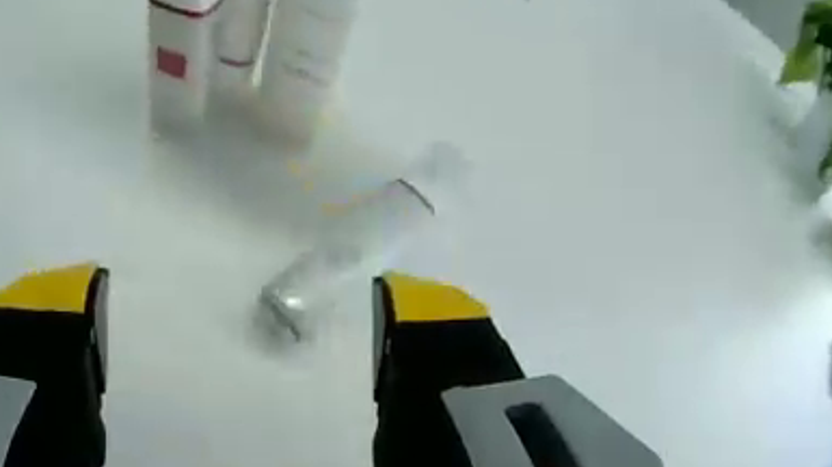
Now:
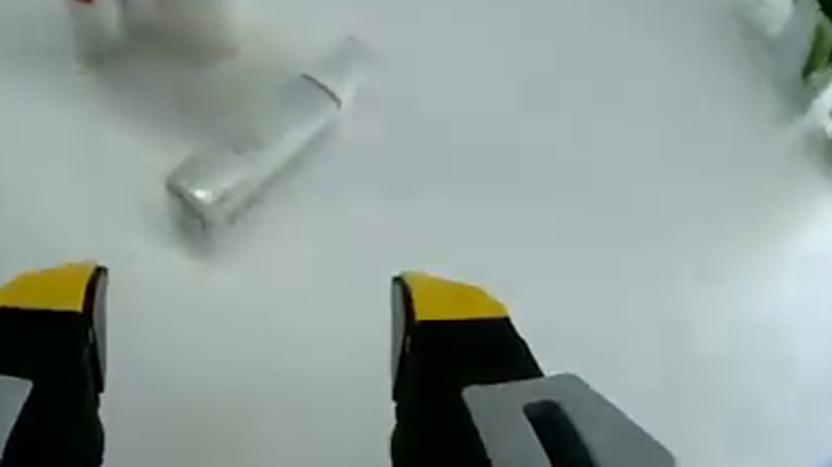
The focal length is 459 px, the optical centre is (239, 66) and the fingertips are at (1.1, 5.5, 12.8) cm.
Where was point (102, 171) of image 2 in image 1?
[177, 263]
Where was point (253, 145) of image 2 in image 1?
[350, 256]
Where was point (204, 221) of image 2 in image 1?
[295, 330]
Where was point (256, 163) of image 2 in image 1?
[347, 272]
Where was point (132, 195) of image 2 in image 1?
[213, 295]
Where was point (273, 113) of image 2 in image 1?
[373, 225]
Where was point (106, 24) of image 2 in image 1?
[192, 101]
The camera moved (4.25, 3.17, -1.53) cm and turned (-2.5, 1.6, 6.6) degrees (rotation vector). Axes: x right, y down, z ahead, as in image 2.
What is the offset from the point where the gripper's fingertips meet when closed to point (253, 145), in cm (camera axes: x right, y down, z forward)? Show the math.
In image 1: (350, 256)
Lens distortion: too large to triangulate
Depth by eye ≈ 18.3 cm
Right of the camera = (x − centre x) × depth / focal length = (253 − 239) × 18.3 / 459 = 0.6 cm
Down from the camera = (y − centre y) × depth / focal length = (145 − 66) × 18.3 / 459 = 3.1 cm
Offset = (right, down, depth) − fingertips = (0.6, 3.1, 18.3) − (1.1, 5.5, 12.8) = (-0.5, -2.4, 5.5) cm
Between the fingers? no
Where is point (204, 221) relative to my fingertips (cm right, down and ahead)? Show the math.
In image 1: (295, 330)
Lens distortion: too large to triangulate
Depth by eye ≈ 16.7 cm
Right of the camera ≈ -1.3 cm
Down from the camera ≈ 5.9 cm
Offset = (right, down, depth) − fingertips = (-1.3, 5.9, 16.7) − (1.1, 5.5, 12.8) = (-2.4, 0.4, 3.9) cm
Between the fingers? no
